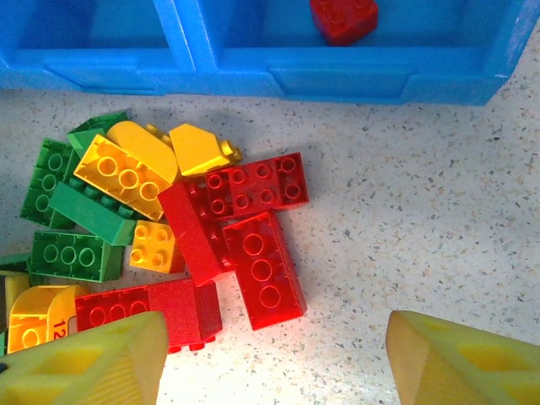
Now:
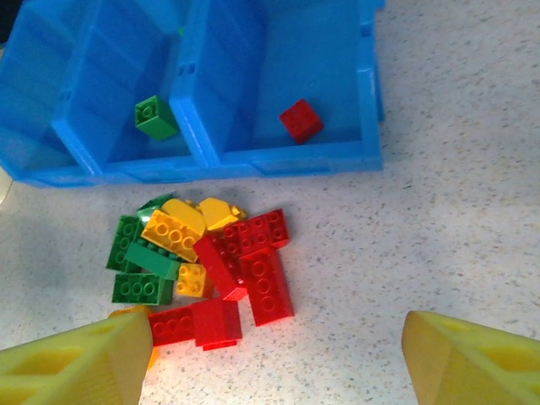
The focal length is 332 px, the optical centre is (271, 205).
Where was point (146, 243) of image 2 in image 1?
[83, 186]
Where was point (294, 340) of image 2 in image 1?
[302, 342]
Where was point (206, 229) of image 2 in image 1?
[179, 174]
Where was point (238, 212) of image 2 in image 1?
[230, 151]
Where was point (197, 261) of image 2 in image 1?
[161, 220]
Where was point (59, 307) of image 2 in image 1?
out of view
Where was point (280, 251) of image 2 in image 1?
[289, 215]
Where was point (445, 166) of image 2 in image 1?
out of view
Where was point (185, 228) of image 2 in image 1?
[144, 168]
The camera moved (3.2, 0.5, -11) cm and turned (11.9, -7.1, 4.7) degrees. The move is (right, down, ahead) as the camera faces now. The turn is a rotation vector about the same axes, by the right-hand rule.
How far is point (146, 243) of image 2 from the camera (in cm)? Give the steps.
In image 1: (83, 186)
Lens distortion: small
Without the rotation = (83, 186) rotated by (-11.9, 7.1, -4.7) degrees = (134, 268)
Parallax in y = 268 - 243 = 25 px
Pixels from centre = 268 - 205 = 63 px
Depth = (focal length * move down - pixels from centre * move ahead) / parallax = (332 * 0.5 - 63 * (-11)) / 25 = (166 - (-693)) / 25 = 859 / 25 = 34.4 cm
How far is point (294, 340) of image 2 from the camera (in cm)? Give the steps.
In image 1: (302, 342)
Lens distortion: small
Without the rotation = (302, 342) rotated by (-11.9, 7.1, -4.7) degrees = (367, 431)
Parallax in y = 431 - 340 = 91 px
Pixels from centre = 431 - 205 = 226 px
Depth = (focal length * move down - pixels from centre * move ahead) / parallax = (332 * 0.5 - 226 * (-11)) / 91 = (166 - (-2486)) / 91 = 2652 / 91 = 29.1 cm
